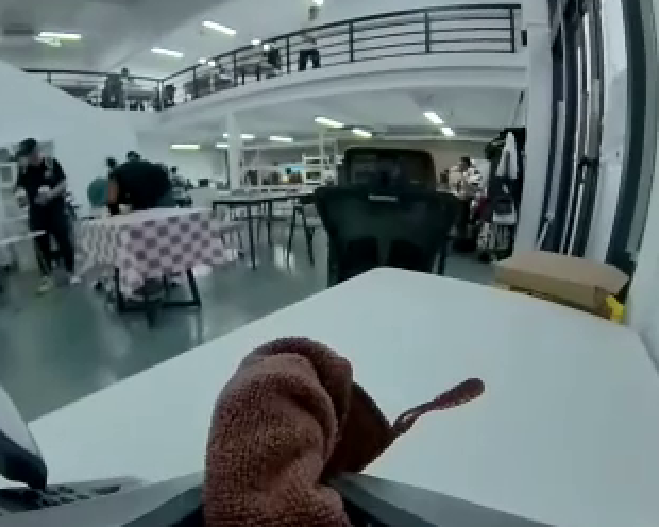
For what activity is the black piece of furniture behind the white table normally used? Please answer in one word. Sitting
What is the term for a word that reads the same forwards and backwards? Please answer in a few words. A palindrome
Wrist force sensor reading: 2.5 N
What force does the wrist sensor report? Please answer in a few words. 2.5 N
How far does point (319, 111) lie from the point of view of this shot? I'd estimate 5.47 m.
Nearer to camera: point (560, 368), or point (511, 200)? Point (560, 368) is the nearer one.
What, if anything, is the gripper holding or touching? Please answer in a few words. A brown cloth
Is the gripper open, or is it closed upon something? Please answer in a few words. Closed upon something
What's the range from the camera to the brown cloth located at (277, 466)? Maybe 0.07 m.
